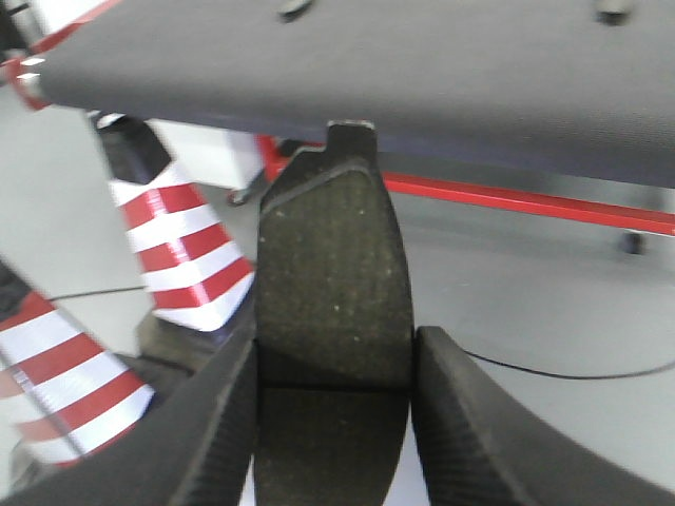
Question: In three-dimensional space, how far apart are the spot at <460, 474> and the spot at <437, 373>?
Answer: Roughly 35 mm

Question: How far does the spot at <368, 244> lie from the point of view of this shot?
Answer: Roughly 113 mm

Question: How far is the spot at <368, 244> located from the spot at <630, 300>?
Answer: Roughly 1204 mm

